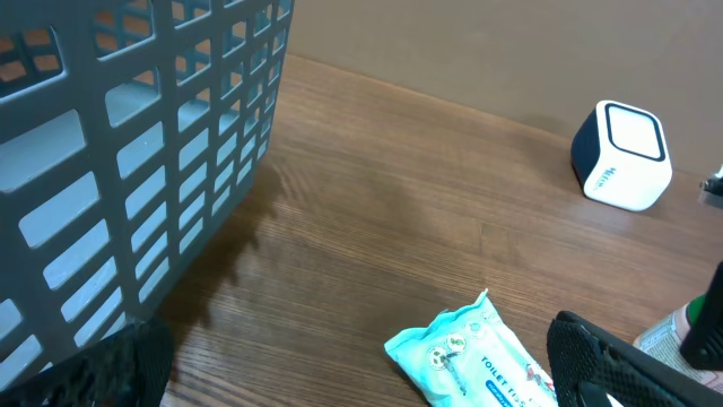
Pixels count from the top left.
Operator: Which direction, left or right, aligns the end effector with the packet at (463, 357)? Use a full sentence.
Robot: Measured against the claw, the packet at (463, 357) lies right.
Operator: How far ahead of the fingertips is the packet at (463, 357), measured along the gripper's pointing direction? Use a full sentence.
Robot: In the pointing direction, the distance still to close between the jaws and the packet at (463, 357) is 8.8cm.
